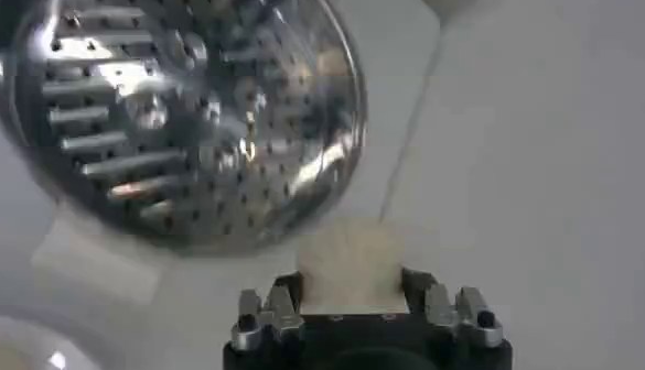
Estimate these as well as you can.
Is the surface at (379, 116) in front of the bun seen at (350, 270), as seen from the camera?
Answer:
no
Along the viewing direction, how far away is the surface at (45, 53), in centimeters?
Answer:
30.1 cm.
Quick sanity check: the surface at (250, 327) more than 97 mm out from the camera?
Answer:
yes
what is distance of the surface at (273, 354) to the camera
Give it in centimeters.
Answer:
Somewhere near 12.1 cm.
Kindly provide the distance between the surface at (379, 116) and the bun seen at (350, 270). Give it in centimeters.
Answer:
About 52.0 cm.
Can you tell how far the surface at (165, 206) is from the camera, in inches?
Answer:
Depth: 13.1 in.
